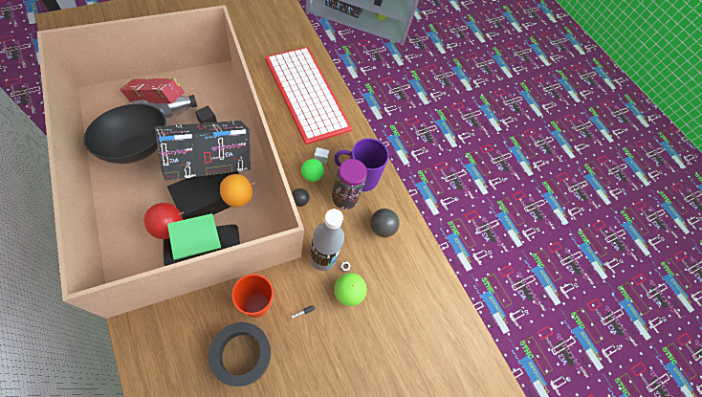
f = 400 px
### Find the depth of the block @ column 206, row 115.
around 95.3 centimeters

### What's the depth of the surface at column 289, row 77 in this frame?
around 106.8 centimeters

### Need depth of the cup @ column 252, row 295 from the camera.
around 81.8 centimeters

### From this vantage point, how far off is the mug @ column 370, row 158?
around 97.8 centimeters

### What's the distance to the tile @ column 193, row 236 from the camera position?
around 74.2 centimeters

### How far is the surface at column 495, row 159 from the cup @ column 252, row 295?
around 147.9 centimeters

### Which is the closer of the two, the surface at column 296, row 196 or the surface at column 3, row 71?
the surface at column 296, row 196

